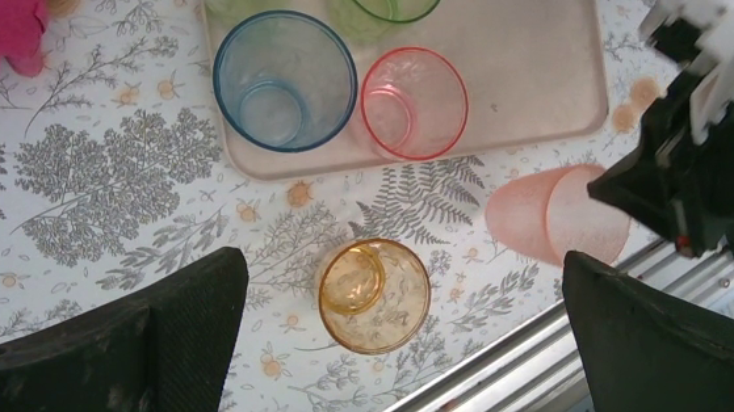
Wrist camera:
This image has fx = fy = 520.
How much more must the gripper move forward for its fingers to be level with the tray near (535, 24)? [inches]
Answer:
The tray near (535, 24) is 15.0 in ahead.
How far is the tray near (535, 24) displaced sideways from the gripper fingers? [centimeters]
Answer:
Roughly 13.1 cm right for the tray near (535, 24).
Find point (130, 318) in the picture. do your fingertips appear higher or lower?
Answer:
The fingertips are higher in the picture.
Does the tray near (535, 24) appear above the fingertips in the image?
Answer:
Yes.
